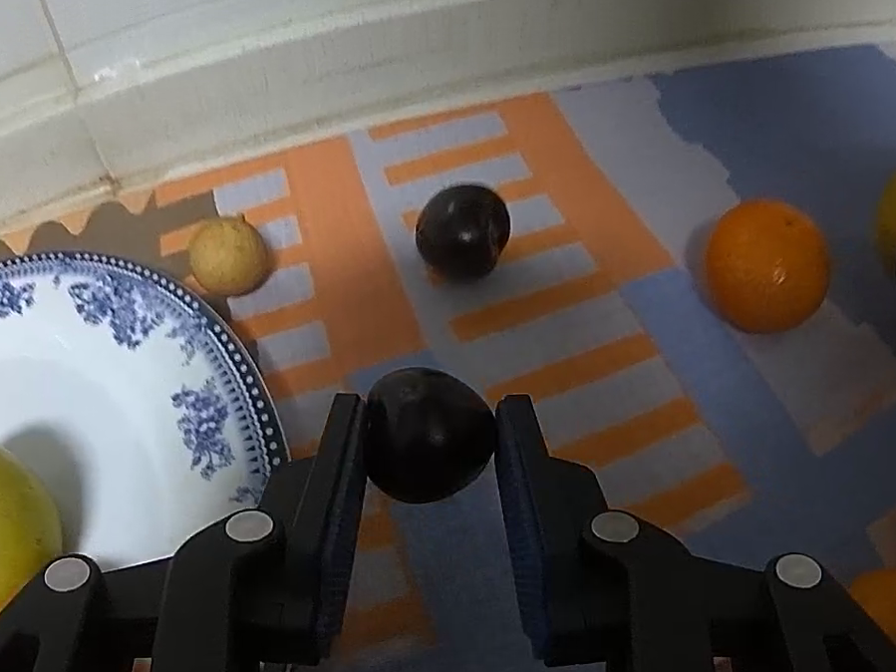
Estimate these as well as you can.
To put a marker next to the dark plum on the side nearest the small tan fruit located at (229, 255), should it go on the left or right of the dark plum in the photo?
left
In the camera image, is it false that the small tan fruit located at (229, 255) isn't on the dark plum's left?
yes
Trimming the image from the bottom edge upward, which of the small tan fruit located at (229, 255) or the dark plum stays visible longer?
the small tan fruit
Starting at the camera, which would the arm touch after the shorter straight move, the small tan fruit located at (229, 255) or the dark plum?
the dark plum
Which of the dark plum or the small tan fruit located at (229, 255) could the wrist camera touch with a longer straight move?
the small tan fruit
